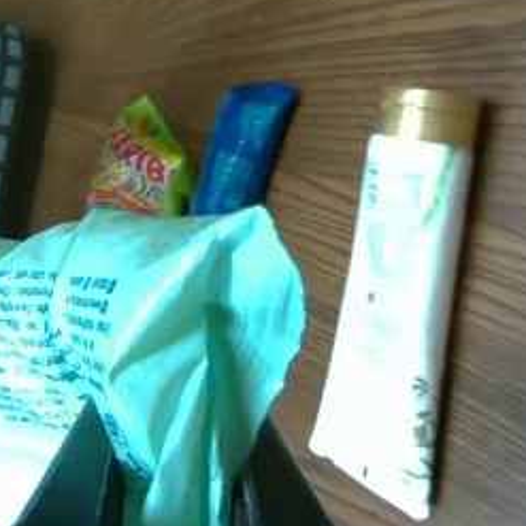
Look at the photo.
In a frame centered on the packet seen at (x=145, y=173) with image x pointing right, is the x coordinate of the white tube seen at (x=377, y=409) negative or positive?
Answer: Positive.
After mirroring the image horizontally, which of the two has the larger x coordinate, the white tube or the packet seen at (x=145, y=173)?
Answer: The packet.
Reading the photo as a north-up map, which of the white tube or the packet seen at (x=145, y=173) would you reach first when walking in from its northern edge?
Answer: The packet.
